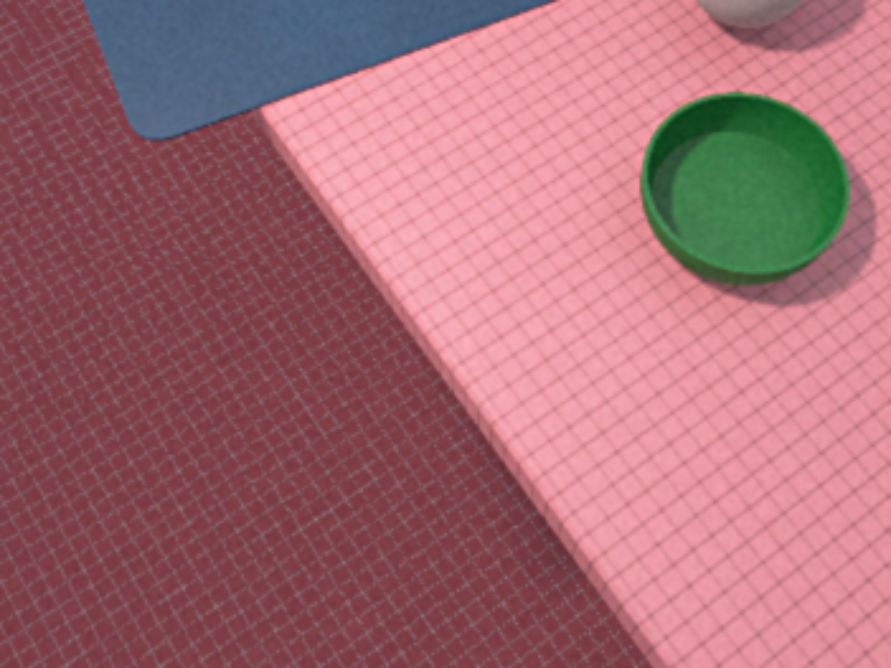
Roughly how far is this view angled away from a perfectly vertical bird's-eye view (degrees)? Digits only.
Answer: 23
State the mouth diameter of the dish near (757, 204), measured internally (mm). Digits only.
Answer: 78
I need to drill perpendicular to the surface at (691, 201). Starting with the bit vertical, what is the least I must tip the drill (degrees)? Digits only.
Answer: 0
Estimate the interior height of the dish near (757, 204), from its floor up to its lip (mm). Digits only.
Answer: 20
